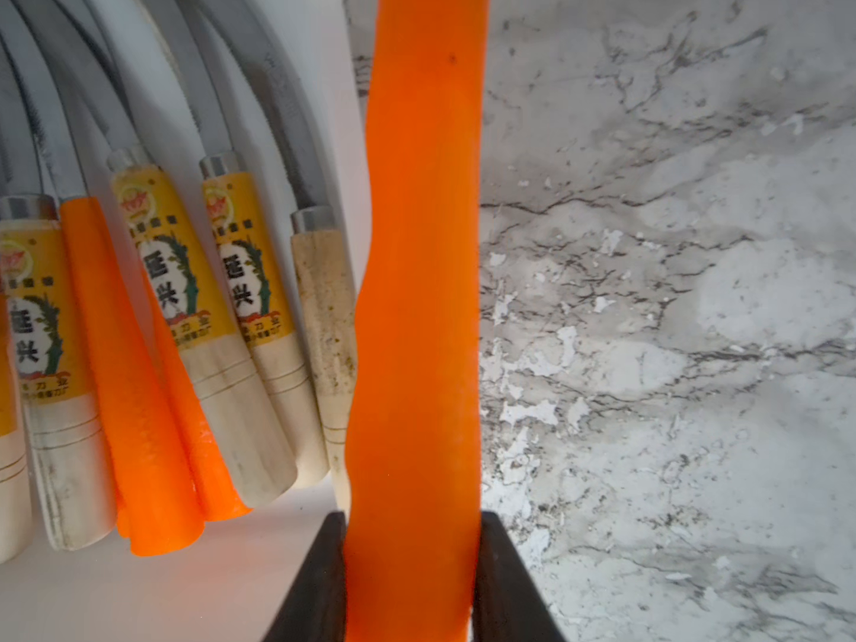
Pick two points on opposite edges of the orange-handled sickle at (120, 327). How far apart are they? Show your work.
True size: about 14.3 cm
Endpoints: (92, 198), (171, 551)
Size in pixels = sqrt((171 - 92)^2 + (551 - 198)^2) = 362 px
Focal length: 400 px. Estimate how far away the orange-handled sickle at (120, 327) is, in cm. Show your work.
Depth = focal length * true size / size in pixels = 400 * 14.3 / 362 = 15.8 cm
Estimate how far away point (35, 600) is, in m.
0.185
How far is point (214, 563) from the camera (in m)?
0.197
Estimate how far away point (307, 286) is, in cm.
15.9
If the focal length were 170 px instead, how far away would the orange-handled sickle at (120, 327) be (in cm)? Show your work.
Depth = focal length * true size / size in pixels = 170 * 14.3 / 362 = 6.7 cm
